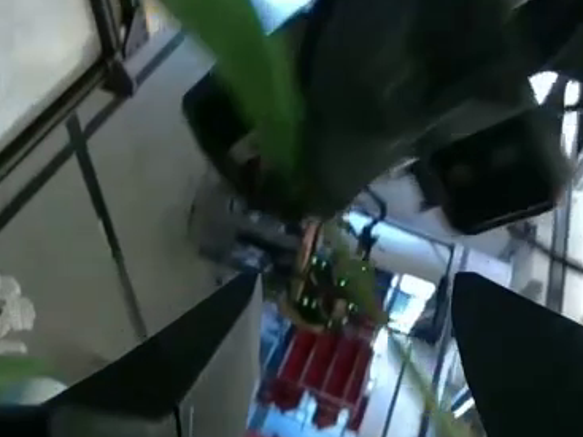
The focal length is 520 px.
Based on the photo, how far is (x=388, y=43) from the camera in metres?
0.127

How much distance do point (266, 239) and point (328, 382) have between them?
7.109 feet

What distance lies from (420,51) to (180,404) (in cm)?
10.7

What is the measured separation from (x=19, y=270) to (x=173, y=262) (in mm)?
1491

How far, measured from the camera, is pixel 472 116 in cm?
14.0

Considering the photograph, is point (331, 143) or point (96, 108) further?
point (96, 108)

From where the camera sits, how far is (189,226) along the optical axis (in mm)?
3544

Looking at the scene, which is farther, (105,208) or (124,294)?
(124,294)

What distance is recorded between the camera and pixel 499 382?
8.5 cm

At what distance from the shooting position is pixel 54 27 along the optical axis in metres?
0.607

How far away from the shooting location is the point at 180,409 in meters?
0.058

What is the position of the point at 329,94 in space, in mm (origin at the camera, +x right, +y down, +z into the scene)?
(10, -31, 129)

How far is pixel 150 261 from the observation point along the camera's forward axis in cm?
314.7

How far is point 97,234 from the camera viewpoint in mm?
2476

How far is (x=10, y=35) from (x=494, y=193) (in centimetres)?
55.2

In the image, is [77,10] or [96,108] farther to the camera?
[96,108]

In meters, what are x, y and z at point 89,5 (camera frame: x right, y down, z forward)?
(-0.249, -0.264, 0.649)

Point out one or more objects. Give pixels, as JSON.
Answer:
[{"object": "stem", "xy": [232, 42]}]
